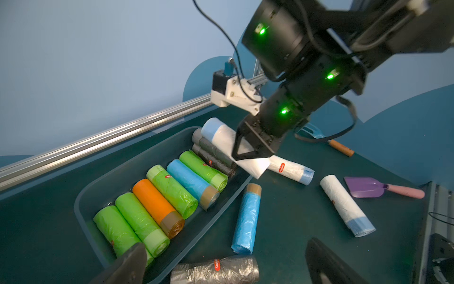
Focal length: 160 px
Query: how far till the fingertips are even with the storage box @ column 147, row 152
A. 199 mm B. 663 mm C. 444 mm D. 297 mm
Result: D.
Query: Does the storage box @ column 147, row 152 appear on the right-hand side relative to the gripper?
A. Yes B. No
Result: B.
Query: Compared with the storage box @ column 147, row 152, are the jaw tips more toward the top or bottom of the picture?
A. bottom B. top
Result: A.
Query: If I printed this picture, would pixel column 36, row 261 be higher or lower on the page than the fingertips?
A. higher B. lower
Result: B.
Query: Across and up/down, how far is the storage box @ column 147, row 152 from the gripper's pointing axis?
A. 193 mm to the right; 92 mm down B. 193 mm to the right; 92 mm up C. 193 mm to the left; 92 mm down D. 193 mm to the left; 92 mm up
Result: C.
